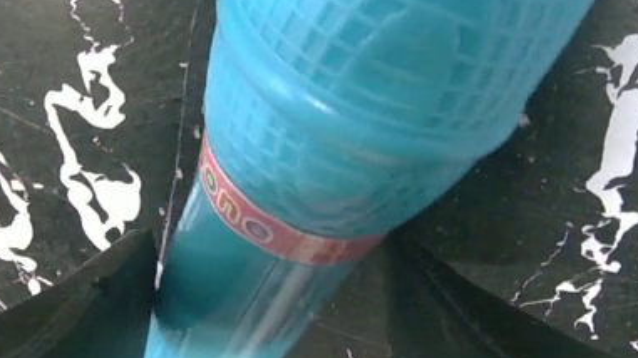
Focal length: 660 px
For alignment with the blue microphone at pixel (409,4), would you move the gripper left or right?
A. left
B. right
B
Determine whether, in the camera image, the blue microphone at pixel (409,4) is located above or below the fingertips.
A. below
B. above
B
